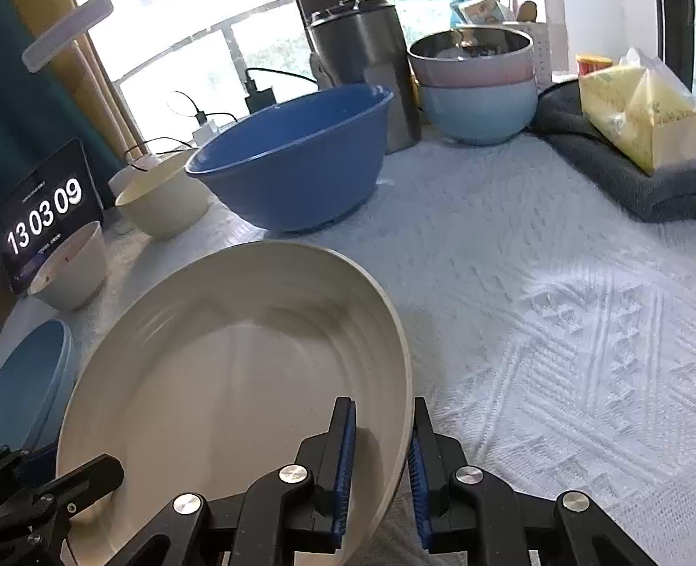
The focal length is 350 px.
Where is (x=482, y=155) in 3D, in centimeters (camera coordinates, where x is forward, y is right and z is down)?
(29.0, 12.0, -11.9)

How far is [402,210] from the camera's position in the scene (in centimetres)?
25.8

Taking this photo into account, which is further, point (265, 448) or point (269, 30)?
point (269, 30)

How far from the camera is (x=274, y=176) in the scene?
199mm

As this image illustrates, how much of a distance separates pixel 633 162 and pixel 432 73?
0.594 feet

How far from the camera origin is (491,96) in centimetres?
24.7

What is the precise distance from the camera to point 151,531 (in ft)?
0.171

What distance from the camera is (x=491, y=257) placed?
0.194 meters

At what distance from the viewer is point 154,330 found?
0.641 feet

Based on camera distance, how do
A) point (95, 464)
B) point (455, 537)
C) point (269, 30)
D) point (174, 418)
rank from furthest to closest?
1. point (269, 30)
2. point (174, 418)
3. point (95, 464)
4. point (455, 537)

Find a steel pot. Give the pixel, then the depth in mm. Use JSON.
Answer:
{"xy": [366, 62], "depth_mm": 277}

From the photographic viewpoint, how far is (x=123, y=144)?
0.460 metres

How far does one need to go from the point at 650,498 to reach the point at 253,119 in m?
0.383

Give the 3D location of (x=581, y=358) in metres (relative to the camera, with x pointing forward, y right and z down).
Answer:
(0.132, 0.106, 0.033)

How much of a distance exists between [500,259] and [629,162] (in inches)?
5.87

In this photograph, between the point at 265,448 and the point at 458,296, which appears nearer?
the point at 265,448

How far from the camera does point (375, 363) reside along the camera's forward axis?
0.138 metres

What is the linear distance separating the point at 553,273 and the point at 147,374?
24.4cm

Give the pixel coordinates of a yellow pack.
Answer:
(656,113)
